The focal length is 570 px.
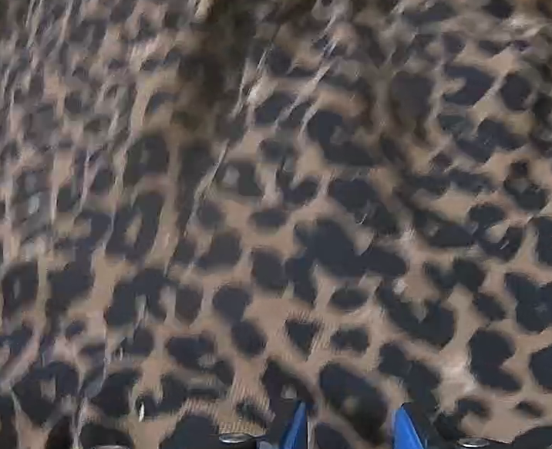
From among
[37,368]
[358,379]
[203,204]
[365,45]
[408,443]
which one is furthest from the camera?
[365,45]

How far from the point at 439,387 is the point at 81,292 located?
14.3cm

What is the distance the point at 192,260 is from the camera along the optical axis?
222mm

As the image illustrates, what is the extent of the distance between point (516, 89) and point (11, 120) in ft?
0.880

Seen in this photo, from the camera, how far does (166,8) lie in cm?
33.0

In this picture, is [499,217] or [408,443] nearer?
[408,443]

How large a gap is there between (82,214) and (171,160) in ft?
0.152

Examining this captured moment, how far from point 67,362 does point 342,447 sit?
10.6 cm

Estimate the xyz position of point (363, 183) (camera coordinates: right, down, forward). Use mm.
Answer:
(34, -16, 223)

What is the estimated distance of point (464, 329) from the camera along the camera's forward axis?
0.188 meters

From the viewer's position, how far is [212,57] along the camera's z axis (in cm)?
28.8

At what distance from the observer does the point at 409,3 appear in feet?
0.931

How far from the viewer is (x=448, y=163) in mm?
231

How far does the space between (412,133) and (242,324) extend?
0.111 metres

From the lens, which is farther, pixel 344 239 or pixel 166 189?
pixel 166 189

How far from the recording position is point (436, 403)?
0.171 meters

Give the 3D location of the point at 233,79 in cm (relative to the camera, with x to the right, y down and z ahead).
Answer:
(-2.3, -7.4, 28.8)

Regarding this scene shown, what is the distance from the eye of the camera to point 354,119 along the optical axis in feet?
0.789

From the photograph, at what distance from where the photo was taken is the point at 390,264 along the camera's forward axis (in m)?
0.203

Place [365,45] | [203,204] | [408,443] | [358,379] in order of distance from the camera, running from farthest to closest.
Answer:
[365,45] > [203,204] > [358,379] > [408,443]

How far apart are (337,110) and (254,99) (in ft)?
0.142

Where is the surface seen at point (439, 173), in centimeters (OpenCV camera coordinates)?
(6.6, -2.1, 22.9)

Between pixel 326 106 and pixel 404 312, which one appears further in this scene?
pixel 326 106
